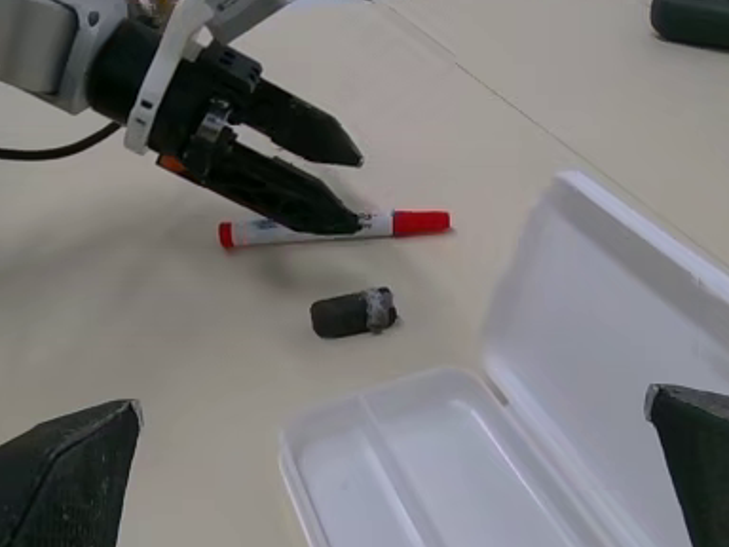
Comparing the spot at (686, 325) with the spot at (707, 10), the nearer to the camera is the spot at (686, 325).
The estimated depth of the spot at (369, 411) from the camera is 12.2 in.
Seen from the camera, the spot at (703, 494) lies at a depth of 3.5 in.
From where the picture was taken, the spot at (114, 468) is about 3.5 in away.
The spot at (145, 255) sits 16.6 in from the camera.
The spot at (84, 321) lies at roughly 14.7 in from the camera.
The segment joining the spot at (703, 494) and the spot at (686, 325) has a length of 5.6 in.
